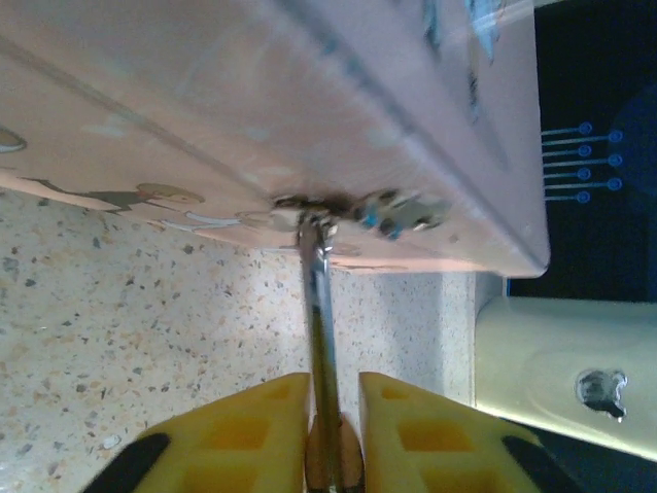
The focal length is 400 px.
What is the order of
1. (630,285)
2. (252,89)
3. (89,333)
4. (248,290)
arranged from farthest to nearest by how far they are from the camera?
(630,285) > (248,290) > (89,333) > (252,89)

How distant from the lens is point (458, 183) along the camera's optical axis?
73mm

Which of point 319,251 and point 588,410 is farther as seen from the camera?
point 588,410

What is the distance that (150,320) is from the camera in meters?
0.127

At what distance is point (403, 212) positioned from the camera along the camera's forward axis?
7.8 centimetres

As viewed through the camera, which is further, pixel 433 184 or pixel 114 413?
pixel 114 413

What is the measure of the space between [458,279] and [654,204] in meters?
0.384

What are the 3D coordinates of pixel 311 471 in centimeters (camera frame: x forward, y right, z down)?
(7.3, -0.3, 4.1)

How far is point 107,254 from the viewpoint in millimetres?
116

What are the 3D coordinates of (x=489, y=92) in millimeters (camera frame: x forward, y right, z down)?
(96, 39, -37)

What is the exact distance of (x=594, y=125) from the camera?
61.4 cm

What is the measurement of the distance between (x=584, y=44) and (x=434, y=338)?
23.52 inches

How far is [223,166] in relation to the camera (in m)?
0.063

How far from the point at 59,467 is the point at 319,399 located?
0.276ft

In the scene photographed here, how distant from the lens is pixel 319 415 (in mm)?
73

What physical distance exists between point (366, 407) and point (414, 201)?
39mm

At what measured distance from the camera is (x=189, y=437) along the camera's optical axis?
0.062 meters

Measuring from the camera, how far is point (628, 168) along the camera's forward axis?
581 mm

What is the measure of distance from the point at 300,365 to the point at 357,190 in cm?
13.9

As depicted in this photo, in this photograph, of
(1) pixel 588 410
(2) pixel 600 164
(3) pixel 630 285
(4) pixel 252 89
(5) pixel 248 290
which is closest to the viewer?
(4) pixel 252 89

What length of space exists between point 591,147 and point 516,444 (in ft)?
2.272

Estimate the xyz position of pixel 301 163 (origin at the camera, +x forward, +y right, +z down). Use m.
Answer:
(0.060, -0.004, -0.013)

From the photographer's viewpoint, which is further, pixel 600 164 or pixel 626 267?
pixel 600 164
